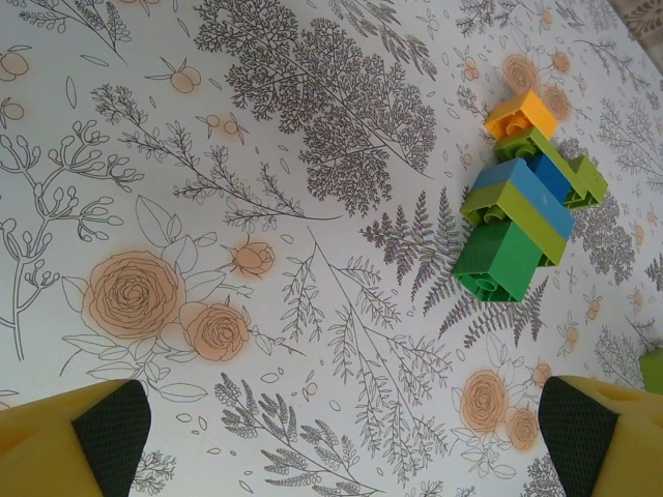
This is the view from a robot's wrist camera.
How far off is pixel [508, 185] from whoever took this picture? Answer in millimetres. 243 mm, roughly.
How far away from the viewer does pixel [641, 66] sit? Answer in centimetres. Somewhere near 38.7 cm.
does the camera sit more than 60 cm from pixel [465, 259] No.
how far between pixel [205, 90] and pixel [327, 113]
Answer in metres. 0.067 m or so.
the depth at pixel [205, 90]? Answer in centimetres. It's roughly 20.1 cm from the lens.
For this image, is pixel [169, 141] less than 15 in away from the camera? Yes.
